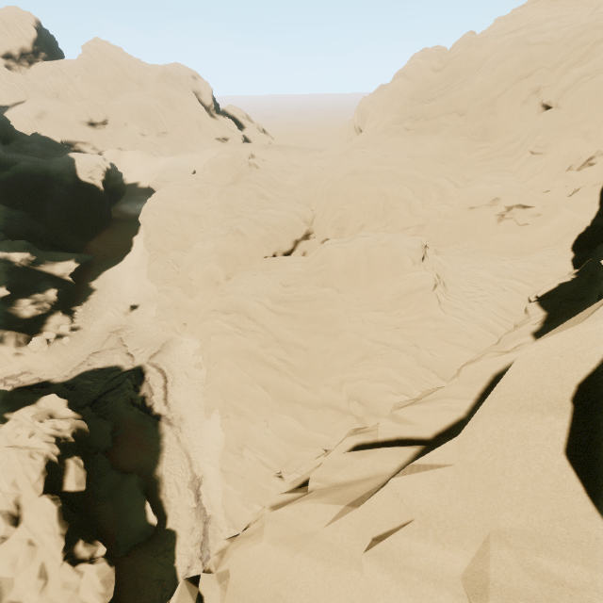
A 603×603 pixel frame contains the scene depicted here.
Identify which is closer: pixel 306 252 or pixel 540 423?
pixel 540 423

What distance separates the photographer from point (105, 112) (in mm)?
79562

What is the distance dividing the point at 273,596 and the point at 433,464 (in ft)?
10.3

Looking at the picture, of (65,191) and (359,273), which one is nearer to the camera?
(359,273)

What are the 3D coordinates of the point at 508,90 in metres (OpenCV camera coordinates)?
(14.88, -15.15, 21.69)

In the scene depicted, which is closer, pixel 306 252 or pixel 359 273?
pixel 359 273

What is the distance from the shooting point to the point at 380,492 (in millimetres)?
4121

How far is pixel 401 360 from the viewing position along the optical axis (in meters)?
14.4

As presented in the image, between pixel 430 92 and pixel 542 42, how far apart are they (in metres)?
7.83

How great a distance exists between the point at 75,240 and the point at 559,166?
61199mm

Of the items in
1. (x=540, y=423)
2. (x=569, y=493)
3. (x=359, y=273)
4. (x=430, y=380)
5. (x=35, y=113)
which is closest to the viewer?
(x=569, y=493)

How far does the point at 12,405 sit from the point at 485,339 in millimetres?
29791

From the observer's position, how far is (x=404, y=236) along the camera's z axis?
1894 cm

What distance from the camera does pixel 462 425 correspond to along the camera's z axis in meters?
7.16

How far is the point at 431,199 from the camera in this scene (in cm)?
2328

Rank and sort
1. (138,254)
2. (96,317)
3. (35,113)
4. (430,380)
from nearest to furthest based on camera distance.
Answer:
(430,380), (96,317), (138,254), (35,113)

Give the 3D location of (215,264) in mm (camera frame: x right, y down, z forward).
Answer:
(-8082, -3489, 28266)

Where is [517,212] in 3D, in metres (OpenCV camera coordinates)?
(14.72, -6.06, 20.53)

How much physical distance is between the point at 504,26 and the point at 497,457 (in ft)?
140

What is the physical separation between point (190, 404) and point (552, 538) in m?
28.5

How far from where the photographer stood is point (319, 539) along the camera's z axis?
15.2 ft

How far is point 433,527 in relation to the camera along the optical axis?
3184 millimetres

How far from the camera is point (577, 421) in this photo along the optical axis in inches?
110
